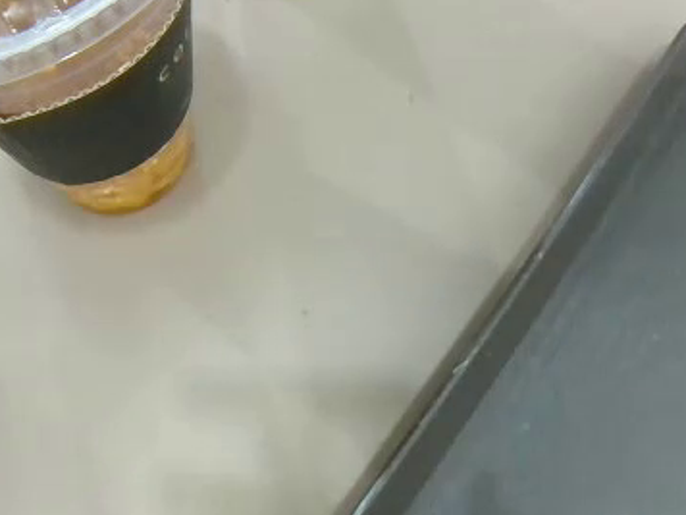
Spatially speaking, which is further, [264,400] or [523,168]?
[523,168]

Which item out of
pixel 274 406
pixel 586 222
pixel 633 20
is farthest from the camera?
pixel 633 20

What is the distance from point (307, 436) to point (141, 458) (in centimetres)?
6.0

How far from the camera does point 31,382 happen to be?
238 mm

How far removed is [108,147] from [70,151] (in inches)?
0.47

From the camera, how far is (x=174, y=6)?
15.2cm

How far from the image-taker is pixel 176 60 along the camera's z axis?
0.176m

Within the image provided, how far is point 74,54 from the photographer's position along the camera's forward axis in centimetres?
12.5

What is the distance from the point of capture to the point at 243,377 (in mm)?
245

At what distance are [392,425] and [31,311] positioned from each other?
141mm

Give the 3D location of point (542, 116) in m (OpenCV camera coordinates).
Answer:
(0.082, -0.061, 0.282)

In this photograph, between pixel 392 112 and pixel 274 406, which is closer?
pixel 274 406

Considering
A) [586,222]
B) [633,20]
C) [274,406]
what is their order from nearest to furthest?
1. [274,406]
2. [586,222]
3. [633,20]

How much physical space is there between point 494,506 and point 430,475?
0.088 feet

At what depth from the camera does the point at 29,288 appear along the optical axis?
24.7 cm

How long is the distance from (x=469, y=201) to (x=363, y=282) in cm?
5.3

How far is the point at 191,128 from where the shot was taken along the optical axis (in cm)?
25.9

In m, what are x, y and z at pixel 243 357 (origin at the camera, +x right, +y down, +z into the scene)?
(-0.036, 0.035, 0.247)

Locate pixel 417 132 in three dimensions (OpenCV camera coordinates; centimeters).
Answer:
(2.9, -5.0, 27.5)

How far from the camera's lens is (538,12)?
297 millimetres

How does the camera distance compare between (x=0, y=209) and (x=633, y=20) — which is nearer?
(x=0, y=209)

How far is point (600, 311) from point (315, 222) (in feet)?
0.380

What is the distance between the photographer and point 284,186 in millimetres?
264
